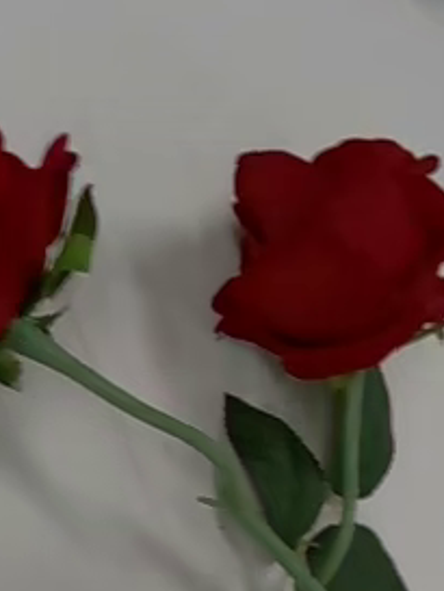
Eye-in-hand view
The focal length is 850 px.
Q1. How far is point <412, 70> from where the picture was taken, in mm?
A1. I'd estimate 376 mm.

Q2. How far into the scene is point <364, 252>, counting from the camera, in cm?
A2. Depth: 25.0 cm.

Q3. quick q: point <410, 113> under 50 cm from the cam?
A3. yes

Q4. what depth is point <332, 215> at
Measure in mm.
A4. Roughly 249 mm from the viewpoint.

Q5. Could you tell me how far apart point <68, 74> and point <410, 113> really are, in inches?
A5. roughly 6.0 in

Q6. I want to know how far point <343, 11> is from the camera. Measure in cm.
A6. That's 36.2 cm.

